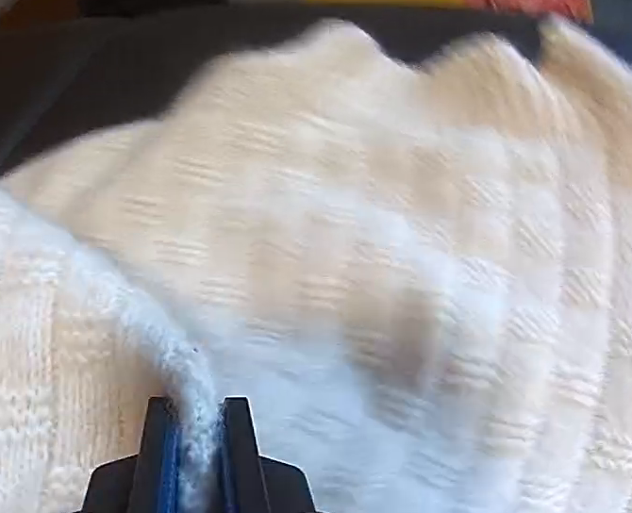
### Which has the larger distance to the camera, the spot at column 13, row 8 or the spot at column 274, row 27?
spot at column 13, row 8

### Which is closest to the camera between the spot at column 67, row 119 and the spot at column 36, row 68?
spot at column 67, row 119

### Depth estimate for the spot at column 32, row 44, please. Use inches. Round it. Digits only.
18

### Next: the spot at column 29, row 50 or the spot at column 174, row 25, which is closer to the camera?
spot at column 174, row 25

